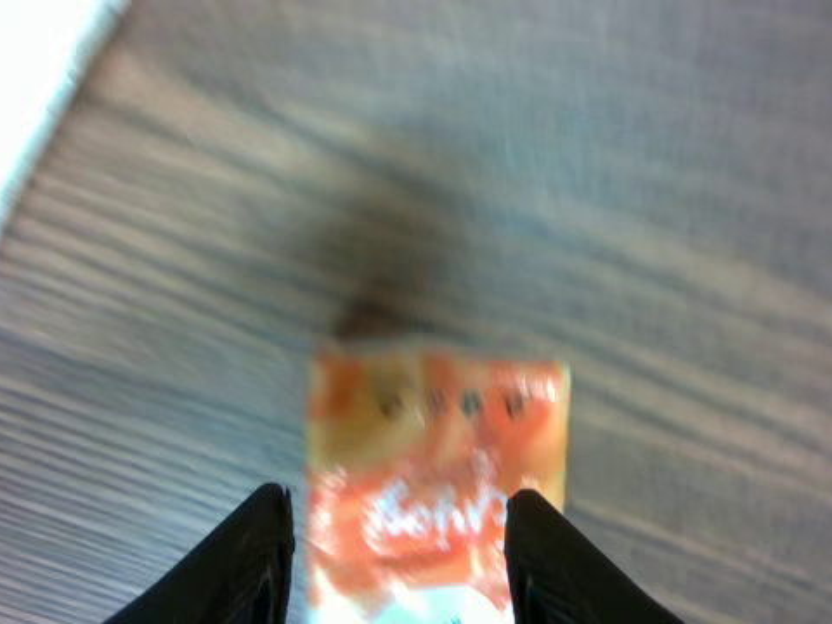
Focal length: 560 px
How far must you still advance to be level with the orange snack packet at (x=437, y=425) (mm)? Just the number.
18

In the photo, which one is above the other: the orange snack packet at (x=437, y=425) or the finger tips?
the orange snack packet at (x=437, y=425)

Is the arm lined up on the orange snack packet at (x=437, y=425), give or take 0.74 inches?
yes

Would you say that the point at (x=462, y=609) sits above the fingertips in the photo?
no

